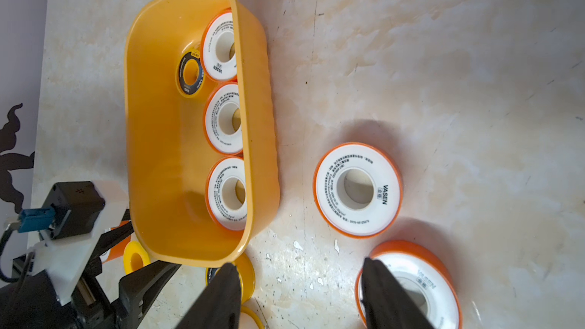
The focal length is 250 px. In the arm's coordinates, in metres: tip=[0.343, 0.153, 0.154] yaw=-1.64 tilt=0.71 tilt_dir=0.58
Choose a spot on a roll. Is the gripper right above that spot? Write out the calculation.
Roll: pixel (356, 182)
Going straight down, the gripper lands at: (371, 213)
Offset right in the picture ≈ -0.018 m
Offset up in the picture ≈ 0.020 m
Picture right, in the arm's axes = (cos(yaw), sin(yaw)) = (cos(-1.64), sin(-1.64)) = (-0.069, -0.998)
Picture up, in the arm's axes = (-sin(yaw), cos(yaw)) = (0.998, -0.069)
Move = offset right * picture right + offset up * picture up = -0.018 * (-0.069, -0.998) + 0.020 * (0.998, -0.069) = (0.021, 0.017) m
Goal = tip + move = (0.343, 0.153) + (0.021, 0.017) = (0.364, 0.170) m
Distance to move = sqrt(0.021^2 + 0.017^2) = 0.027 m
Lined up (within 0.02 m)? 0.027 >= 0.02, so no
